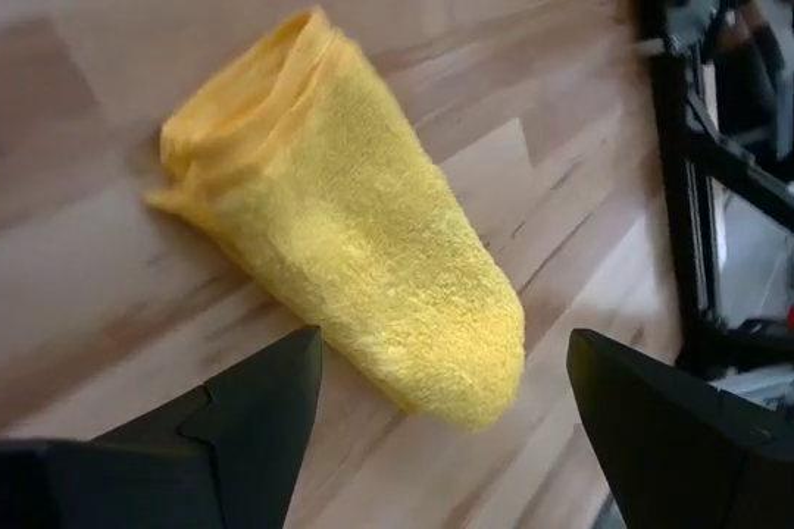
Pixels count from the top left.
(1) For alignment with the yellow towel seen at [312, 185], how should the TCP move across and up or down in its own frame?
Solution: Go 4.3 cm to the left and 2.8 cm up.
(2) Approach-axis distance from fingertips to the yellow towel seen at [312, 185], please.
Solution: Roughly 6.0 cm.
